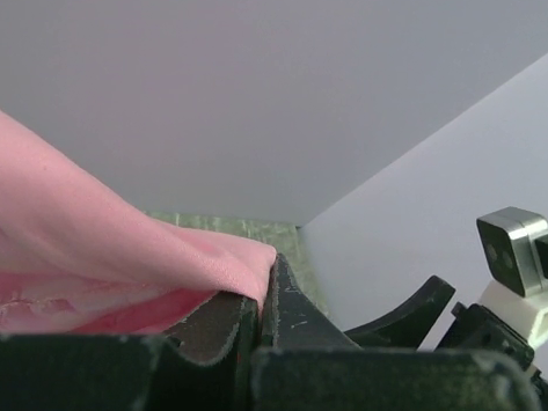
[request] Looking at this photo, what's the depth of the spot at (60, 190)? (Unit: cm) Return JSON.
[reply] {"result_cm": 12.8}
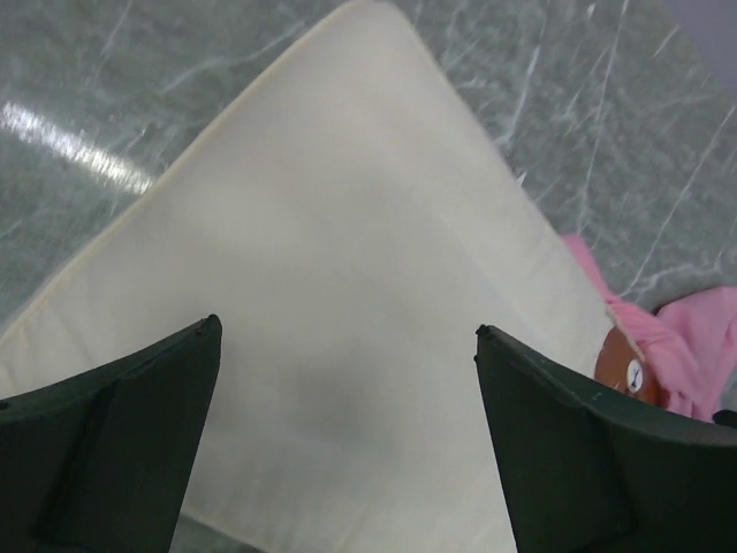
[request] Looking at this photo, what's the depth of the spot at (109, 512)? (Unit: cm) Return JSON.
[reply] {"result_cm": 8.7}
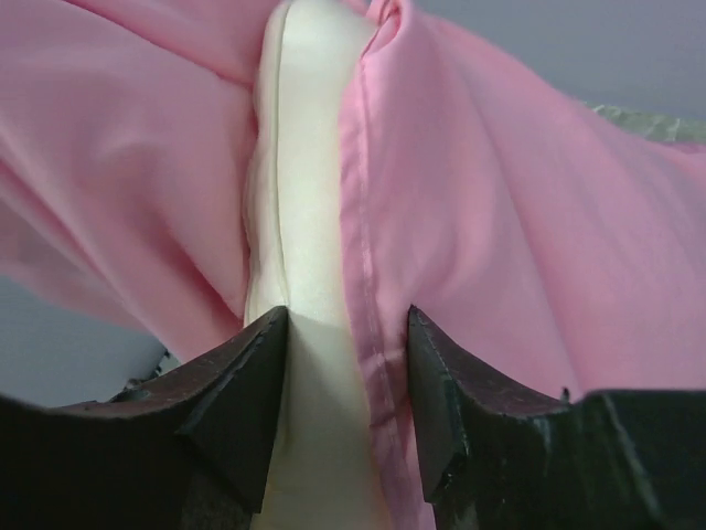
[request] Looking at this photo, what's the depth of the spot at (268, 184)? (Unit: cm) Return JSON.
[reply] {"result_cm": 15.4}
